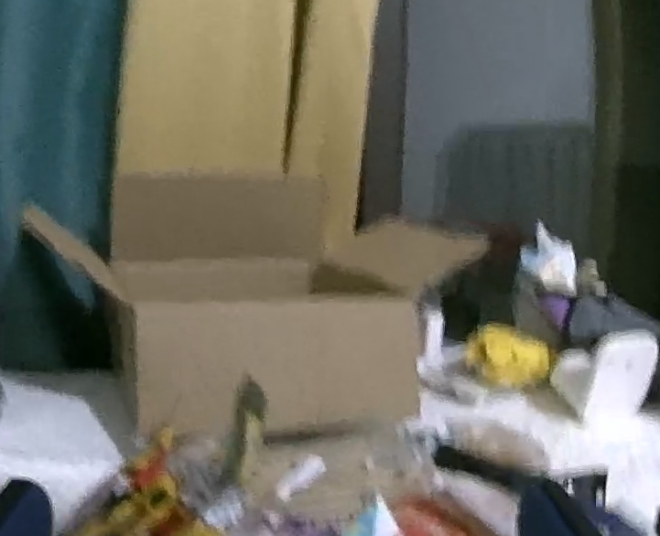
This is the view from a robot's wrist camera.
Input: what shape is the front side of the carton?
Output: it's roughly a rectangle.
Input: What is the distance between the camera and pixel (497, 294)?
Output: 746 millimetres.
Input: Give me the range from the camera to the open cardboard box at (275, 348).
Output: 456 millimetres.
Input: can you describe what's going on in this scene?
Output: an open cardboard box sits on a pale surface with teal and yellow curtains behind it. there's a colorful jumble of small items in front of it, and more clutter off to the right. the picture is pretty blurry, so many of the small things are hard to make out.
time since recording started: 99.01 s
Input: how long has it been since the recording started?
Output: 99.01 s
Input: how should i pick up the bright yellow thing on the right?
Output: grip it gently from above
